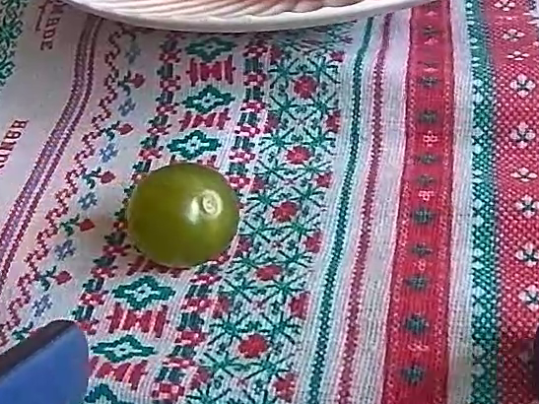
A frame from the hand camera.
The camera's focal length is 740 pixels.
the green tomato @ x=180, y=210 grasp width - 2.9 cm.
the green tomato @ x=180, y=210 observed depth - 17.5 cm.
